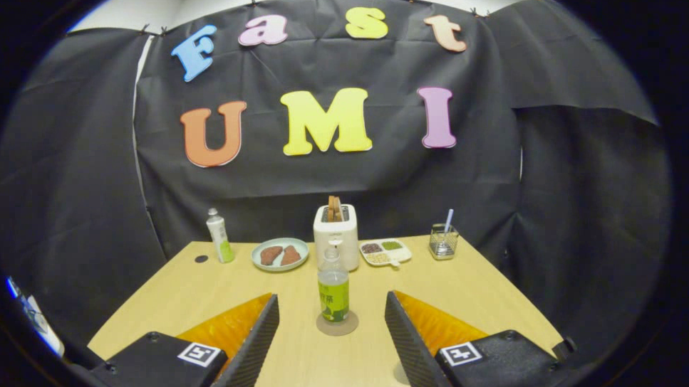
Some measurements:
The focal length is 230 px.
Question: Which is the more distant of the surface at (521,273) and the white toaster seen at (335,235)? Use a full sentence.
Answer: For the surface at (521,273) versus the white toaster seen at (335,235), the deeper object is the surface at (521,273).

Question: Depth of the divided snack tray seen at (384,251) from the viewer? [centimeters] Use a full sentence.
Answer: The distance between the lens and the divided snack tray seen at (384,251) is 69.3 cm.

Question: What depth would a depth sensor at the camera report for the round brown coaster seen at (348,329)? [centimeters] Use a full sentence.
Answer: From where the picture was taken, the round brown coaster seen at (348,329) is about 39.0 cm away.

